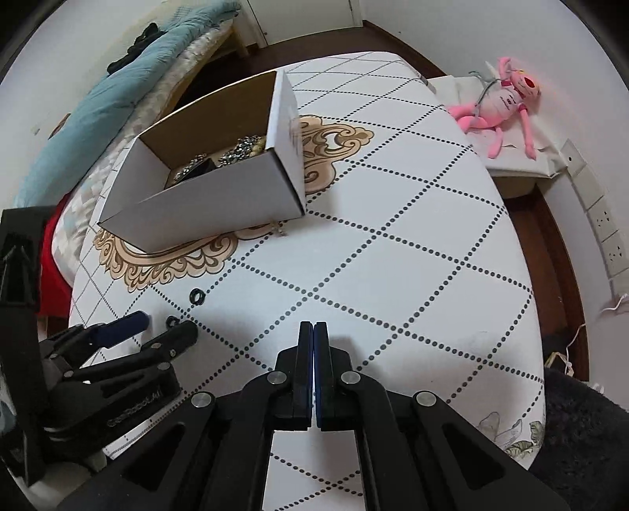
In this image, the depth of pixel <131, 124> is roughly 41 centimetres.
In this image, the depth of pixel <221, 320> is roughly 17 centimetres.
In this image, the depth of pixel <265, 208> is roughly 16 centimetres.
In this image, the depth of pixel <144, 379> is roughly 9 centimetres.
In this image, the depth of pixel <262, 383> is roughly 8 centimetres.
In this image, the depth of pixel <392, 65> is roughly 23 centimetres.
